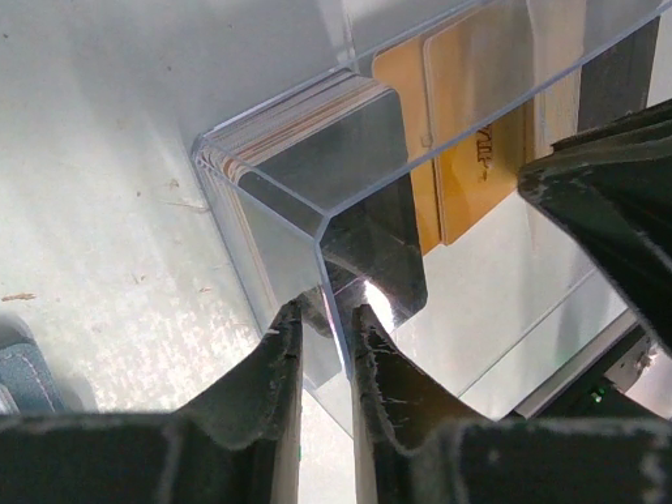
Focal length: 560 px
From the camera's viewpoint, the closer of pixel (x=367, y=243) and pixel (x=110, y=227) is pixel (x=110, y=227).
From where the picture was taken, pixel (x=606, y=20) is about 17.0 centimeters away.
Along the camera's viewing axis, pixel (x=273, y=295) is 17.3 centimeters out.
The distance from the camera to pixel (x=390, y=274) comes out to 18.8 centimeters.
Pixel (x=367, y=243) and pixel (x=76, y=52) sit about 9.4 centimeters from each other.
Of pixel (x=334, y=17) and pixel (x=76, y=52), the shallower in depth is pixel (x=76, y=52).
The direct distance between pixel (x=110, y=227) and pixel (x=606, y=20) works out to 15.8 centimeters.
